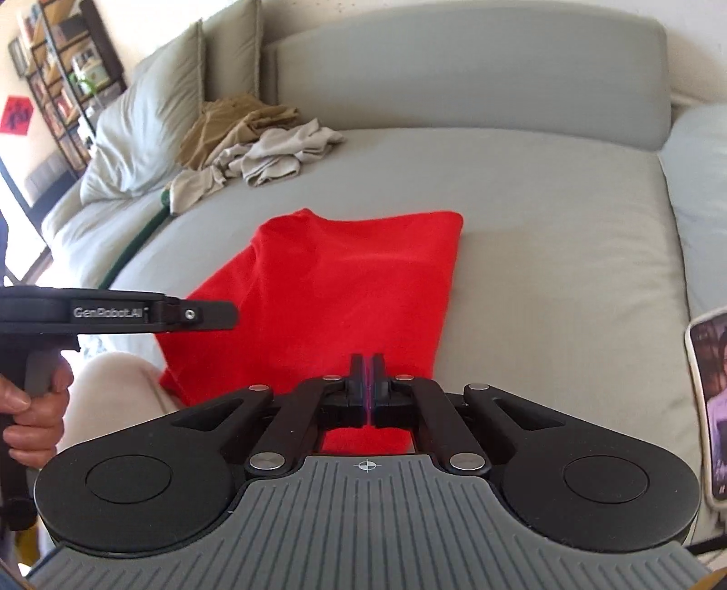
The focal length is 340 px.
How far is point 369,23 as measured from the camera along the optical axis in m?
0.554

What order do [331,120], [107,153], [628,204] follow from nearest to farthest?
1. [628,204]
2. [331,120]
3. [107,153]

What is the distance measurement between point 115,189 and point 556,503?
131.0 cm

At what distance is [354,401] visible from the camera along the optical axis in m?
0.093

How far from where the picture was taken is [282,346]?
0.246 meters

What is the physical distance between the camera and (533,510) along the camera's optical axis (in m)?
0.043

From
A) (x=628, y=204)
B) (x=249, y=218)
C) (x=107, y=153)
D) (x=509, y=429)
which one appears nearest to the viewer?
(x=509, y=429)

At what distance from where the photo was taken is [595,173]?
14.54 inches

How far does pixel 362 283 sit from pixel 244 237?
0.785 feet

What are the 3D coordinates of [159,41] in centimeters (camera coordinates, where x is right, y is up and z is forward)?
(-90.1, 105.2, 91.8)

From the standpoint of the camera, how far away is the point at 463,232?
1.132 feet

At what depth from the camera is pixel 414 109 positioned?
0.593 m

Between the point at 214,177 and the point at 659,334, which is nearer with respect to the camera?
the point at 659,334

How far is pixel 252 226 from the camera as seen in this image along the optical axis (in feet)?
1.490

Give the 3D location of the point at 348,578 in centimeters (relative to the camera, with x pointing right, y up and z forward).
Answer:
(-0.3, -3.8, 3.2)

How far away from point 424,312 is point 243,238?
29.8 centimetres

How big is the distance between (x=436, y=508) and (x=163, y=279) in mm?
465

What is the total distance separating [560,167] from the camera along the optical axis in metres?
0.394

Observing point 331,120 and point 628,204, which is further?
point 331,120

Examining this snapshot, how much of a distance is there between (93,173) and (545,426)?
1531 millimetres

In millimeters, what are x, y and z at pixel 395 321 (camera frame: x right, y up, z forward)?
(16, -21, 231)

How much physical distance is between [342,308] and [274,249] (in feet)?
0.332

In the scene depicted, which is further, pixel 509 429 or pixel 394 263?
pixel 394 263
